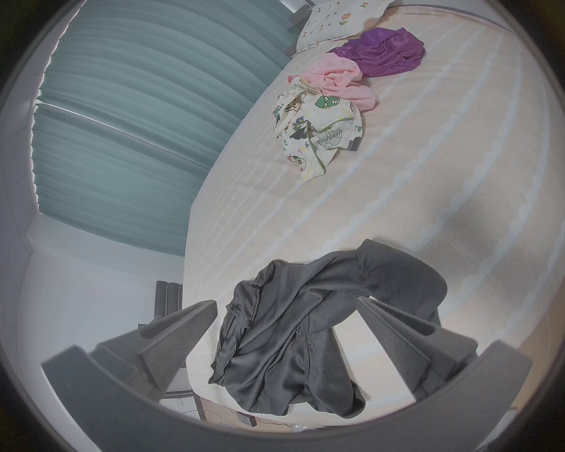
Input: Which one is more distant from the lens: point <254, 169> or point <321, 178>?
Output: Point <254, 169>
Input: what depth is point <194, 300> at
Output: ~61.3 cm
Input: What's the distance to point <301, 364> from the camera position?
Output: ~17.7 cm
